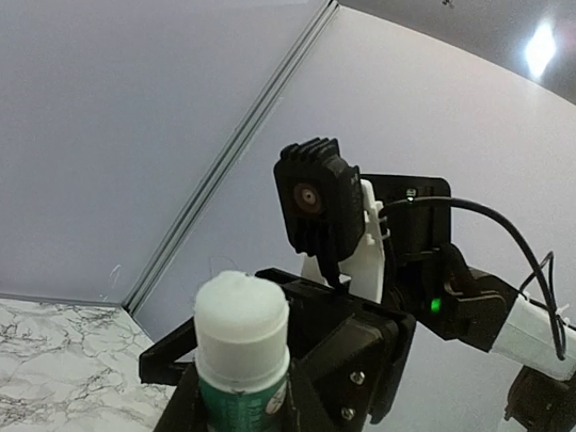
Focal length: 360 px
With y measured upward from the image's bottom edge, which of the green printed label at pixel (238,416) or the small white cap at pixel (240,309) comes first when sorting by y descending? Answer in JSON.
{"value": "the small white cap"}
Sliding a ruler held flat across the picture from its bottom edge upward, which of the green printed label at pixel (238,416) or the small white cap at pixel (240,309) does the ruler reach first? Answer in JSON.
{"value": "the green printed label"}
